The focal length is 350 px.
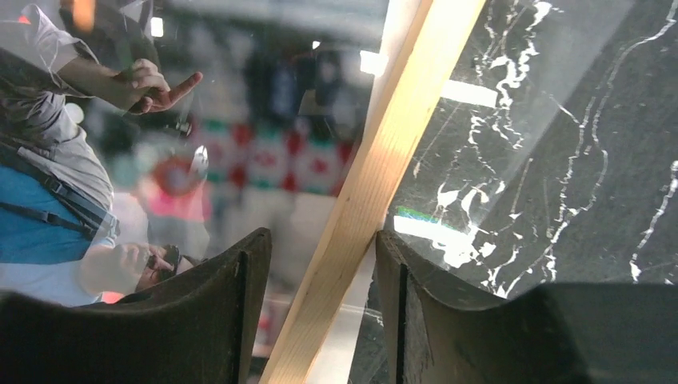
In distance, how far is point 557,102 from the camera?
0.470 ft

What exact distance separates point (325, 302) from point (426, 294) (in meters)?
0.085

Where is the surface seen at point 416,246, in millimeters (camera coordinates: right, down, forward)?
(36, 24, 162)

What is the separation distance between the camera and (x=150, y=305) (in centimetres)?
6.6

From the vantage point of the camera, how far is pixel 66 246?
0.153 metres

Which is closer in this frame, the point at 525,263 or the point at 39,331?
the point at 39,331

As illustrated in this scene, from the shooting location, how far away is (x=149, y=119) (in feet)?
0.449

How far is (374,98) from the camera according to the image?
137 mm

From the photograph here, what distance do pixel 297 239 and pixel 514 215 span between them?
0.100 meters

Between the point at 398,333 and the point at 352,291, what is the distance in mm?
73

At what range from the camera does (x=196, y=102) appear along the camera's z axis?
0.135 m

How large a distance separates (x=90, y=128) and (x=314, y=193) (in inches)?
3.67

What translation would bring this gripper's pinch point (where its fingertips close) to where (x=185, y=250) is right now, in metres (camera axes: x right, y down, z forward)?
(-0.061, 0.007, 0.006)

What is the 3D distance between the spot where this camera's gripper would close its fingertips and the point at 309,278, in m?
0.019

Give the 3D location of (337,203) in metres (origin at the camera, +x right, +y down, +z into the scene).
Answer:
(-0.001, 0.003, 0.147)

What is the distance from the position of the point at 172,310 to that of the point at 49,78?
0.125 metres

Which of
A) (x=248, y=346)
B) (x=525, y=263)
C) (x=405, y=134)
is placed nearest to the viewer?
(x=248, y=346)

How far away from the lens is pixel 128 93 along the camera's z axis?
0.438ft

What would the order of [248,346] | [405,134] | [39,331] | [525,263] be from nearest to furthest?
1. [39,331]
2. [248,346]
3. [405,134]
4. [525,263]

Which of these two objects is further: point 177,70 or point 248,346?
point 177,70

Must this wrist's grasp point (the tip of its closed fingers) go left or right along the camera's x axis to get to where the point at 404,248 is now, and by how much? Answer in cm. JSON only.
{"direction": "right", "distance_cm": 3.0}

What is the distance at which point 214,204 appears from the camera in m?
0.149

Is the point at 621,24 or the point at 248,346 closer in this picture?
the point at 248,346

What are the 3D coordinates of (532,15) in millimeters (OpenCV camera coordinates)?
(74, -70, 133)

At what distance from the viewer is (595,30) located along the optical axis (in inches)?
5.32

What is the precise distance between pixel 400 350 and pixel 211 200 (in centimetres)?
9.9

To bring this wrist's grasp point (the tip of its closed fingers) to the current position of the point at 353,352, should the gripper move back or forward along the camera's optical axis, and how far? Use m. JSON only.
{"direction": "forward", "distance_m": 0.026}
